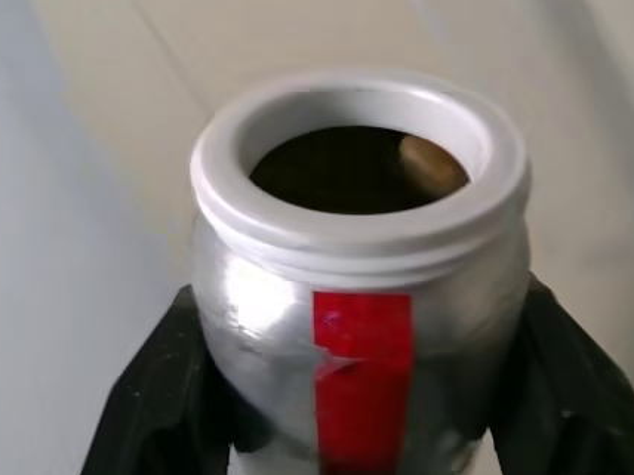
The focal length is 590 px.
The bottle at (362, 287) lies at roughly 2.7 inches from the camera.
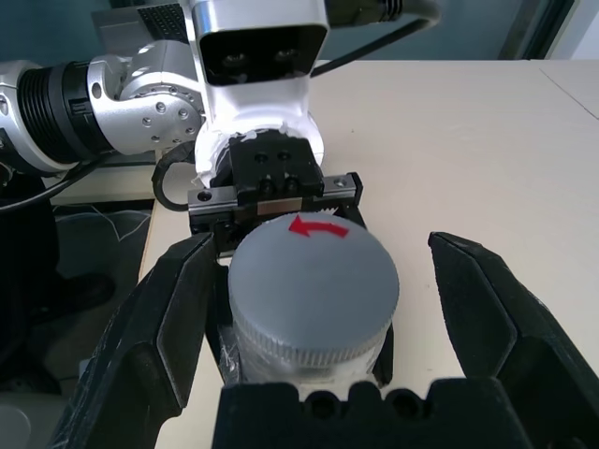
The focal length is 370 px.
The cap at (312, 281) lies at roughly 4.2 inches from the camera.
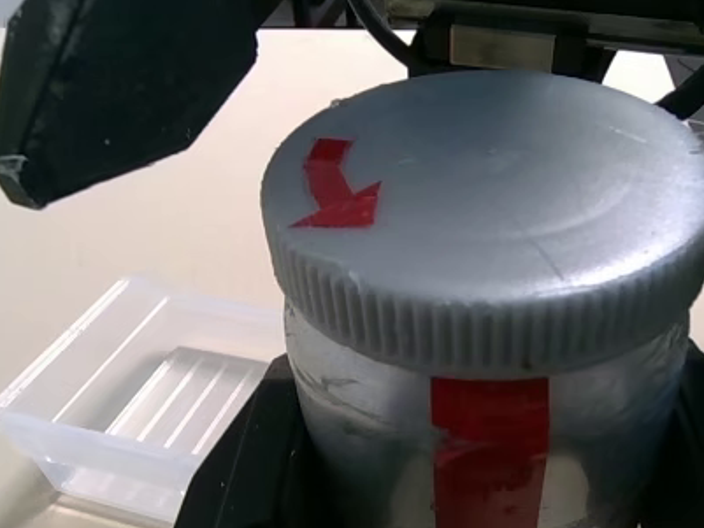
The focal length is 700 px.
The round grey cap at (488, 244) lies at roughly 2.7 inches from the camera.
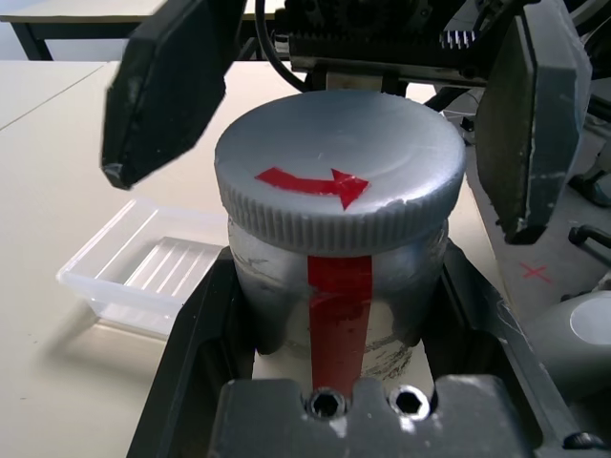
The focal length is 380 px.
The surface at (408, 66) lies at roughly 5.0 inches from the camera.
